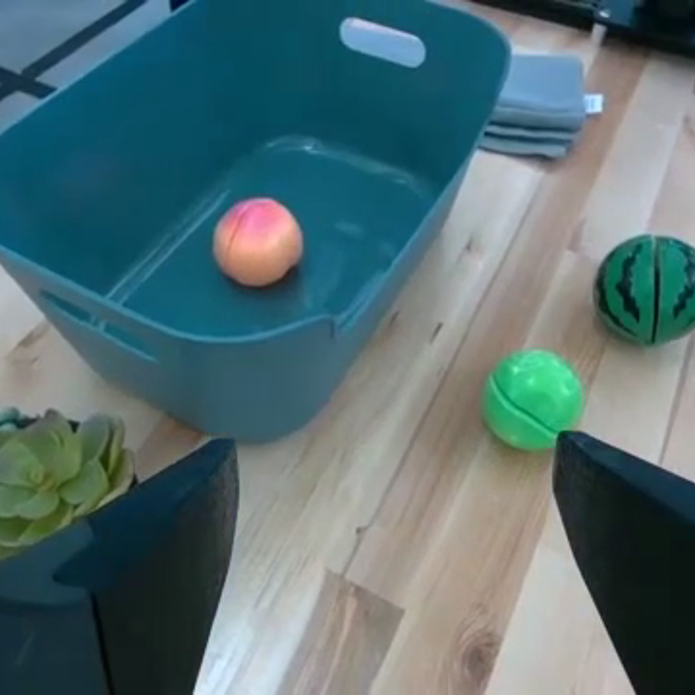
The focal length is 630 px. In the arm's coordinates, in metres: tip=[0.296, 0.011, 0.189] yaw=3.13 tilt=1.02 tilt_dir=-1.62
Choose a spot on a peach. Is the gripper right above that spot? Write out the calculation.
Peach: at (259, 240)
Where the gripper would land: (331, 690)
Error right in the image: about -0.047 m
Error up in the image: about 0.227 m
Image right, in the arm's axes = (cos(yaw), sin(yaw)) = (cos(3.13), sin(3.13)) = (-1.000, 0.012)
Image up, in the arm's axes = (-sin(yaw), cos(yaw)) = (-0.012, -1.000)
Move = error right * image right + error up * image up = -0.047 * (-1.000, 0.012) + 0.227 * (-0.012, -1.000) = (0.044, -0.228) m
Target = tip + move = (0.296, 0.011) + (0.044, -0.228) = (0.340, -0.217) m
Length of the move = sqrt(0.044^2 + (-0.228)^2) = 0.232 m
Lined up (within 0.02 m)? 0.232 >= 0.02, so no
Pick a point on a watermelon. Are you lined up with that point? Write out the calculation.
Watermelon: at (653, 277)
Where the gripper would land: (331, 690)
Error right in the image: about 0.173 m
Error up in the image: about 0.193 m
Image right, in the arm's axes = (cos(yaw), sin(yaw)) = (cos(3.13), sin(3.13)) = (-1.000, 0.012)
Image up, in the arm's axes = (-sin(yaw), cos(yaw)) = (-0.012, -1.000)
Move = error right * image right + error up * image up = 0.173 * (-1.000, 0.012) + 0.193 * (-0.012, -1.000) = (-0.175, -0.191) m
Target = tip + move = (0.296, 0.011) + (-0.175, -0.191) = (0.121, -0.180) m
Length of the move = sqrt((-0.175)^2 + (-0.191)^2) = 0.259 m
Lined up (within 0.02 m)? 0.259 >= 0.02, so no
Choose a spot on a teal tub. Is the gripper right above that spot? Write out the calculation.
Teal tub: at (238, 109)
Where the gripper would land: (331, 690)
Error right in the image: about -0.071 m
Error up in the image: about 0.354 m
Image right, in the arm's axes = (cos(yaw), sin(yaw)) = (cos(3.13), sin(3.13)) = (-1.000, 0.012)
Image up, in the arm's axes = (-sin(yaw), cos(yaw)) = (-0.012, -1.000)
Move = error right * image right + error up * image up = -0.071 * (-1.000, 0.012) + 0.354 * (-0.012, -1.000) = (0.067, -0.355) m
Target = tip + move = (0.296, 0.011) + (0.067, -0.355) = (0.363, -0.344) m
Length of the move = sqrt(0.067^2 + (-0.355)^2) = 0.361 m
Lined up (within 0.02 m)? 0.361 >= 0.02, so no
